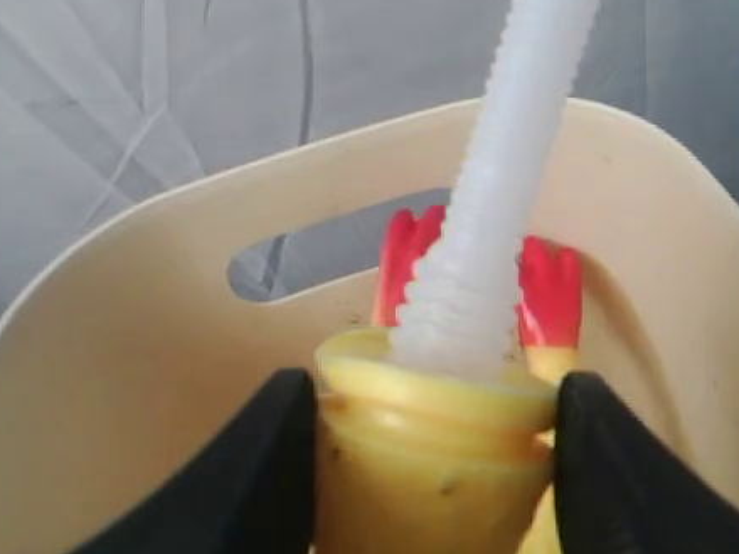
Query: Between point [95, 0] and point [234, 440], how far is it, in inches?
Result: approx. 11.6in
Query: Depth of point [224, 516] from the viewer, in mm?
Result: approx. 81mm
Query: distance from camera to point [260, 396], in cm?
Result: approx. 10.8cm
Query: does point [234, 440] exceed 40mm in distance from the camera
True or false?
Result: true
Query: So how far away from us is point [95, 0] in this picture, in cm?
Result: approx. 34.2cm
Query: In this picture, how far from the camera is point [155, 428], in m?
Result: approx. 0.236m
